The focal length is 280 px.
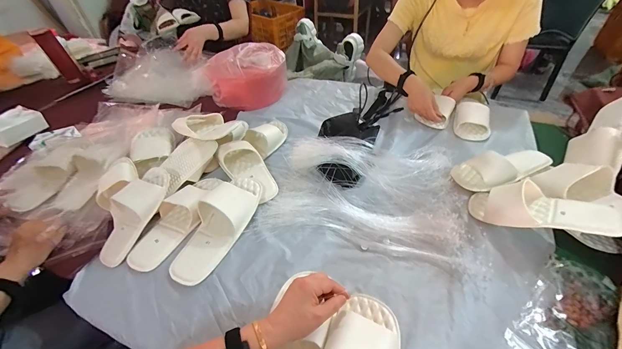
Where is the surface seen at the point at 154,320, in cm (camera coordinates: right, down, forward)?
(-28.8, 26.8, 51.2)

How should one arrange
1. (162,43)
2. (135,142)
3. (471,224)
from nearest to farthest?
(471,224) → (135,142) → (162,43)

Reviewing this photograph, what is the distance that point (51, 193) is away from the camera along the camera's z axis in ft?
2.303

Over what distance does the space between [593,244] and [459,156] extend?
0.989ft

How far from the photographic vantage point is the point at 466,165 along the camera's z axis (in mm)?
693

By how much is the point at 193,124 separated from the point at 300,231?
1.599 feet

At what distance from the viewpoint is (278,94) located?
100.6cm

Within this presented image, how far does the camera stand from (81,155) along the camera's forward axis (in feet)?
2.421

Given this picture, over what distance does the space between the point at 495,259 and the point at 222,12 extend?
1505mm

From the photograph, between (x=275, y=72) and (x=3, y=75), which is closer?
(x=275, y=72)

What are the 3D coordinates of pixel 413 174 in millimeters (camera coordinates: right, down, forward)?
(245, 0, 666)

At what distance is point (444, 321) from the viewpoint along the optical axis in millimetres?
461

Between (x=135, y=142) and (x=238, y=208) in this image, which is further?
(x=135, y=142)

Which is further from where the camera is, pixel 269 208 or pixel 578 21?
pixel 578 21

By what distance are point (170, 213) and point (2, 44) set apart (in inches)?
58.66

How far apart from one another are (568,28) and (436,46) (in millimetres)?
1612

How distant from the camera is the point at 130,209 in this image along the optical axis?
1.994 ft

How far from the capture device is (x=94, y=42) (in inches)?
55.67

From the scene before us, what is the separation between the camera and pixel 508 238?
57.1 centimetres

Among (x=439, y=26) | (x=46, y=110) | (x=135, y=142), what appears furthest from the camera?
(x=46, y=110)

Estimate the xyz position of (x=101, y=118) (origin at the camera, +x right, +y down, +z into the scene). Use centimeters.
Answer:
(-71.3, -19.2, 94.9)

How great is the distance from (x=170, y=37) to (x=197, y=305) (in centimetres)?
122.6

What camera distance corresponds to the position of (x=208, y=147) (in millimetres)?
748
